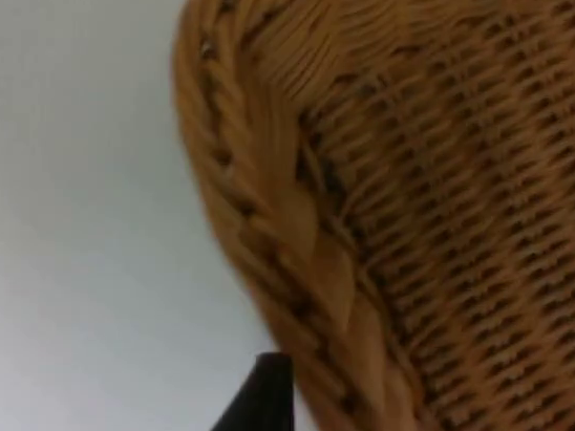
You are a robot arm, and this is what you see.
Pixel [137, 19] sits 20.0 cm from the camera.
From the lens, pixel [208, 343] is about 19.6 cm away.
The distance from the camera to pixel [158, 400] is 19.2 cm.
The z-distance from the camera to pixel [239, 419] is 11.7 cm.
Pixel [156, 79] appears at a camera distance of 19.9 cm.
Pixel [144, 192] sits 19.6 cm from the camera.
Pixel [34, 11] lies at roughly 19.6 cm from the camera.
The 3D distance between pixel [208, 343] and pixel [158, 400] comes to 2.1 cm.
